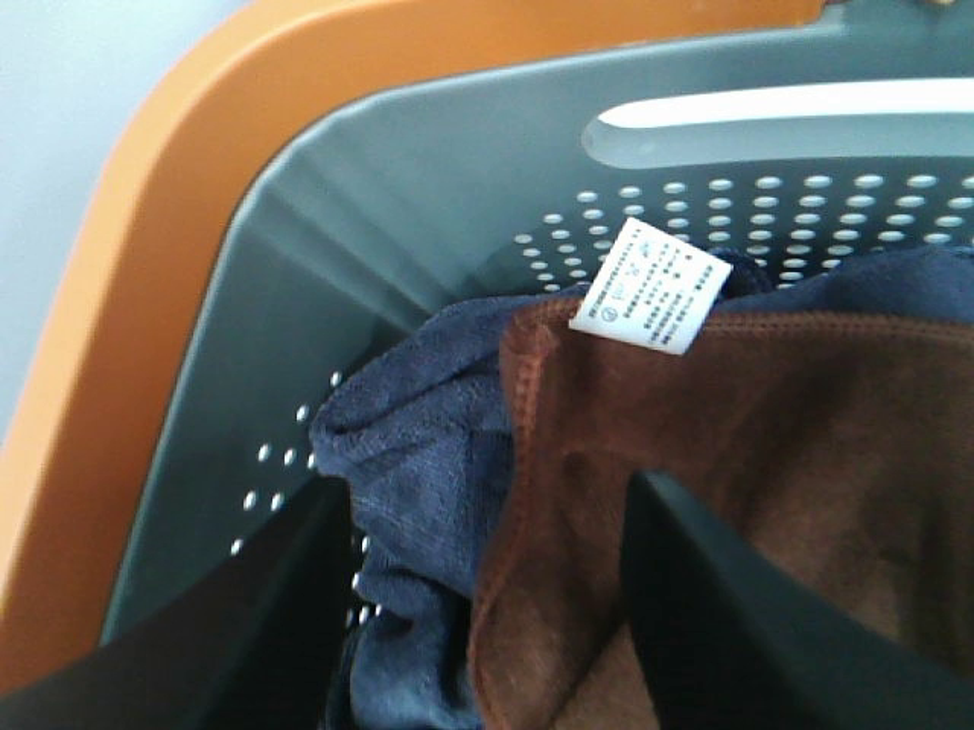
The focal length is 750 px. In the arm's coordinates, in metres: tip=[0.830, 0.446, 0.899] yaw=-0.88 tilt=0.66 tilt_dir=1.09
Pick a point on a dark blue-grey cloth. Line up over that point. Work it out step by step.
Dark blue-grey cloth: pixel (413, 457)
Spot straight below the gripper: (544, 525)
Error right in the image ~ -0.035 m
Error up in the image ~ 0.016 m
Image right, in the arm's axes = (cos(yaw), sin(yaw)) = (cos(-0.88), sin(-0.88)) = (0.637, -0.771)
Image up, in the arm's axes = (-sin(yaw), cos(yaw)) = (0.771, 0.637)
Move = error right * image right + error up * image up = -0.035 * (0.637, -0.771) + 0.016 * (0.771, 0.637) = (-0.010, 0.037) m
Target = tip + move = (0.830, 0.446) + (-0.010, 0.037) = (0.820, 0.483) m
Length of the move = sqrt((-0.010)**2 + 0.037**2) = 0.038 m
Already lined up (within 0.02 m)? 0.038 >= 0.02, so no
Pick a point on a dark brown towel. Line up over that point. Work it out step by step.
Dark brown towel: pixel (760, 440)
Spot straight below the gripper: (544, 525)
Error right in the image ~ 0.048 m
Error up in the image ~ 0.020 m
Image right, in the arm's axes = (cos(yaw), sin(yaw)) = (cos(-0.88), sin(-0.88)) = (0.637, -0.771)
Image up, in the arm's axes = (-sin(yaw), cos(yaw)) = (0.771, 0.637)
Move = error right * image right + error up * image up = 0.048 * (0.637, -0.771) + 0.020 * (0.771, 0.637) = (0.046, -0.024) m
Target = tip + move = (0.830, 0.446) + (0.046, -0.024) = (0.876, 0.422) m
Length of the move = sqrt(0.046**2 + (-0.024)**2) = 0.052 m
Already lined up (within 0.02 m)? 0.052 >= 0.02, so no
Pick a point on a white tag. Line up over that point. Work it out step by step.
White tag: pixel (647, 286)
Spot straight below the gripper: (544, 525)
Error right in the image ~ 0.025 m
Error up in the image ~ 0.055 m
Image right, in the arm's axes = (cos(yaw), sin(yaw)) = (cos(-0.88), sin(-0.88)) = (0.637, -0.771)
Image up, in the arm's axes = (-sin(yaw), cos(yaw)) = (0.771, 0.637)
Move = error right * image right + error up * image up = 0.025 * (0.637, -0.771) + 0.055 * (0.771, 0.637) = (0.058, 0.016) m
Target = tip + move = (0.830, 0.446) + (0.058, 0.016) = (0.888, 0.462) m
Length of the move = sqrt(0.058**2 + 0.016**2) = 0.060 m
Already lined up (within 0.02 m)? 0.060 >= 0.02, so no
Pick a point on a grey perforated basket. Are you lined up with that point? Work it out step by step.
Grey perforated basket: pixel (381, 196)
Spot straight below the gripper: (544, 525)
Error right in the image ~ -0.032 m
Error up in the image ~ 0.070 m
Image right, in the arm's axes = (cos(yaw), sin(yaw)) = (cos(-0.88), sin(-0.88)) = (0.637, -0.771)
Image up, in the arm's axes = (-sin(yaw), cos(yaw)) = (0.771, 0.637)
Move = error right * image right + error up * image up = -0.032 * (0.637, -0.771) + 0.070 * (0.771, 0.637) = (0.034, 0.069) m
Target = tip + move = (0.830, 0.446) + (0.034, 0.069) = (0.864, 0.515) m
Length of the move = sqrt(0.034**2 + 0.069**2) = 0.077 m
Lined up (within 0.02 m)? 0.077 >= 0.02, so no
